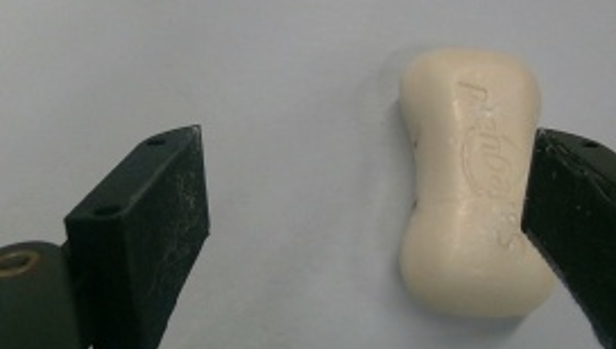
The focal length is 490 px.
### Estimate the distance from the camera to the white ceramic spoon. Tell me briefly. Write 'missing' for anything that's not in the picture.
missing

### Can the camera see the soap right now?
Yep

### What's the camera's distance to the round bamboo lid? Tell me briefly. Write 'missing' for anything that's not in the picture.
missing

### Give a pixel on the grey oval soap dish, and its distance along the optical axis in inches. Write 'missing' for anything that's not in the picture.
missing

